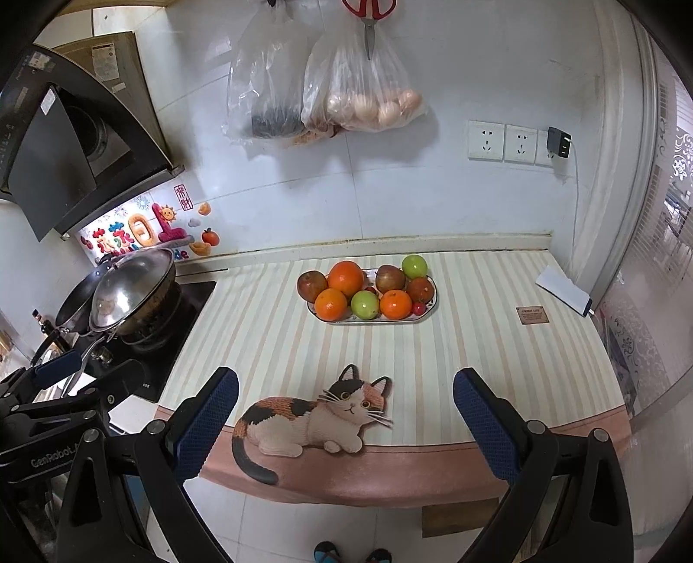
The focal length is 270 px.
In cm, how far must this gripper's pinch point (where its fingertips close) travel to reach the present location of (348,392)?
34.1

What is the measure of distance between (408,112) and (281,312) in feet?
1.641

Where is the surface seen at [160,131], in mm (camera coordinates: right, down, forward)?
(-469, -414, 466)

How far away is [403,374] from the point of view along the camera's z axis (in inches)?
17.68

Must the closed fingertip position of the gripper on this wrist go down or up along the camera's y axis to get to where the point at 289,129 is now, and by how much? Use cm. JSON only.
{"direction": "up", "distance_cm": 33.1}

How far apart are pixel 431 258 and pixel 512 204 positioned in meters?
0.265

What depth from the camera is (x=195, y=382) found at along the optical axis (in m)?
0.498

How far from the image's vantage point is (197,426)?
77 millimetres

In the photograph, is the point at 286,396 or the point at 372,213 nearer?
the point at 286,396

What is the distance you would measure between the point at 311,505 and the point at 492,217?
124.0 cm

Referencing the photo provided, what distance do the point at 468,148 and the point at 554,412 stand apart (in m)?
0.552

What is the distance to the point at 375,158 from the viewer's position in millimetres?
528

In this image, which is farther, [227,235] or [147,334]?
[227,235]

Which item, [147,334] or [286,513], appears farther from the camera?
[286,513]

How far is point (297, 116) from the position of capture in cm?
39.1

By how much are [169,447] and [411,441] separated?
0.382 meters

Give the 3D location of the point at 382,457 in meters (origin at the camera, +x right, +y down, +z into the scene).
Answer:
(0.057, 0.247, 0.349)

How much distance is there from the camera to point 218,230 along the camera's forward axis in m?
0.701

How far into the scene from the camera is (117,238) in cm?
73.7

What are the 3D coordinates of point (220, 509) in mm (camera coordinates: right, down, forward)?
(-587, 1016, 859)

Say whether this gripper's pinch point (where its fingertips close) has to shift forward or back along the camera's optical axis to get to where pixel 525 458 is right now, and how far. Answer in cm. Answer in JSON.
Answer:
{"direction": "back", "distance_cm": 7.2}

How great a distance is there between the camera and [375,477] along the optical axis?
12.90 inches

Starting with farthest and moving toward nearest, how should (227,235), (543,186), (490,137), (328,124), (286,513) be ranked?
(286,513), (227,235), (543,186), (490,137), (328,124)

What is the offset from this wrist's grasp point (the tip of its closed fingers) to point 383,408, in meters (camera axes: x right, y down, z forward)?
(0.063, 0.151, 0.281)

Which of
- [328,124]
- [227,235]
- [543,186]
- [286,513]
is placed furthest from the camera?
[286,513]

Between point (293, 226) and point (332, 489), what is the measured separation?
600 millimetres

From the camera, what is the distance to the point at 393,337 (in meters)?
0.510
